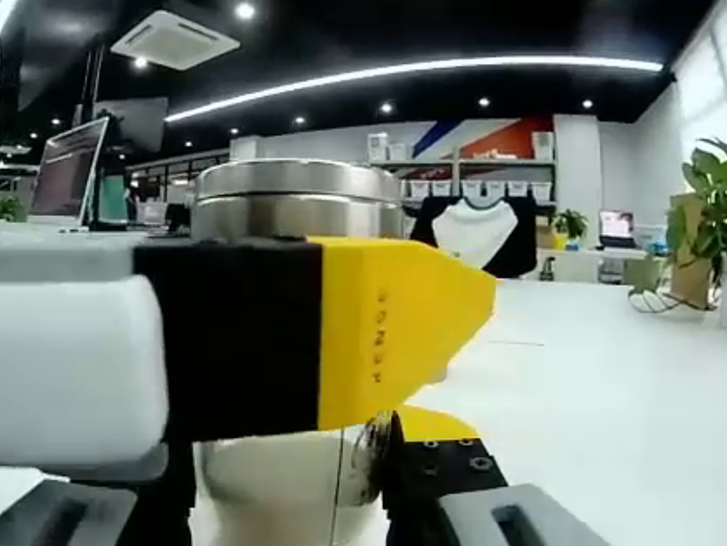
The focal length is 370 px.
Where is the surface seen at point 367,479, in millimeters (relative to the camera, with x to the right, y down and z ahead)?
(4, 56, 90)

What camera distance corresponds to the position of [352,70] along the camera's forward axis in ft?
13.352

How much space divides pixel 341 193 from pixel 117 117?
219.2cm

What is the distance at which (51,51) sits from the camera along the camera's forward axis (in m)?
0.519

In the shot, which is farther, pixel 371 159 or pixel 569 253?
pixel 371 159

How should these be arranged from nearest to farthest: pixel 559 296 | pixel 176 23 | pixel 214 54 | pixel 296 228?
1. pixel 296 228
2. pixel 559 296
3. pixel 176 23
4. pixel 214 54

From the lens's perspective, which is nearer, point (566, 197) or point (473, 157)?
point (566, 197)

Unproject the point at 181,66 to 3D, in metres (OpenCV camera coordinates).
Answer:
(-1.812, -2.155, 3.039)

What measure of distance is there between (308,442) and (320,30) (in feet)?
12.861

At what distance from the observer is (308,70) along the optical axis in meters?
4.057

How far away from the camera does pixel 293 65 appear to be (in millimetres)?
3834

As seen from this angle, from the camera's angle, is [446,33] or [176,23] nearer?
[176,23]

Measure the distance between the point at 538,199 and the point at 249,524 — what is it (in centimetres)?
509.4

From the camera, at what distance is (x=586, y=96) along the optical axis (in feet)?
13.477

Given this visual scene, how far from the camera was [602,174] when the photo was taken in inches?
163.27

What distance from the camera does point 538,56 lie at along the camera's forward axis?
2928mm

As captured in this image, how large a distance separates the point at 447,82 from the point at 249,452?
5351 mm

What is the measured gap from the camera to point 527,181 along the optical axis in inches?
177.82

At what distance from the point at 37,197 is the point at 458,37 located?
155.72 inches

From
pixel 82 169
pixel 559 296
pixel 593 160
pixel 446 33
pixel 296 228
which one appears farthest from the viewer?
pixel 593 160

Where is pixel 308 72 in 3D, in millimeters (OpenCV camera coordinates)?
(-604, -2518, 4094)

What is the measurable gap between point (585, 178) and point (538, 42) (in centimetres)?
193.7

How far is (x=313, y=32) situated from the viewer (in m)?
3.112
